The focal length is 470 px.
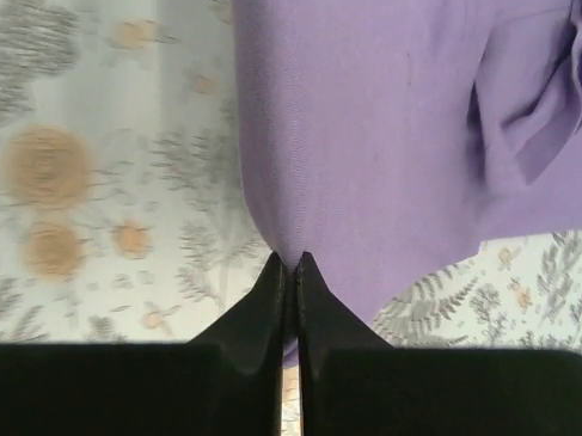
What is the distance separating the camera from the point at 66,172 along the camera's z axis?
23.5 cm

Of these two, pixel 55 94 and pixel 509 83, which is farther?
pixel 509 83

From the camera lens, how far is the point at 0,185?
0.748 ft

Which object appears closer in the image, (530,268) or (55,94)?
(55,94)

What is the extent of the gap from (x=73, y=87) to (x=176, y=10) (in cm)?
6.4

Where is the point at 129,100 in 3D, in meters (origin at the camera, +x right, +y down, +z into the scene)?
(-0.081, -0.059, 0.236)

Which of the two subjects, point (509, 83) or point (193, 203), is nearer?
point (193, 203)

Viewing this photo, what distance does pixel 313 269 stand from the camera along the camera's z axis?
0.127 m

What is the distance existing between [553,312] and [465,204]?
130 millimetres

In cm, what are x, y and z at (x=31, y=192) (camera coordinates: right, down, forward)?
(-12.9, -1.3, 23.3)

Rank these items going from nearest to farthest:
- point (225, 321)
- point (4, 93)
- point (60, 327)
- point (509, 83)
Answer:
point (225, 321)
point (4, 93)
point (60, 327)
point (509, 83)

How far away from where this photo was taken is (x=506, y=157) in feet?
0.933

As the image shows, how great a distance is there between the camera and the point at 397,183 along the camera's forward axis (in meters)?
0.270

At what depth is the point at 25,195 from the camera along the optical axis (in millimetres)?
232

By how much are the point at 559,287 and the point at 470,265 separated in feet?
0.280

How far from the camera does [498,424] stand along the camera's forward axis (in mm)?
31

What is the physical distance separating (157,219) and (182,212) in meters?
0.014

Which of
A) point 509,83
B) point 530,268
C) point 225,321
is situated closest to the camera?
point 225,321

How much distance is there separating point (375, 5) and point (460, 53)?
6.4 centimetres

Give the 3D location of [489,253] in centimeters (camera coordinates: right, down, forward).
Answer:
(13.6, 2.5, 32.1)

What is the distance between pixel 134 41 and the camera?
9.06 inches

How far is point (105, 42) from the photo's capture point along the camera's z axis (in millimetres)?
227

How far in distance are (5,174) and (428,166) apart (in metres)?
0.227
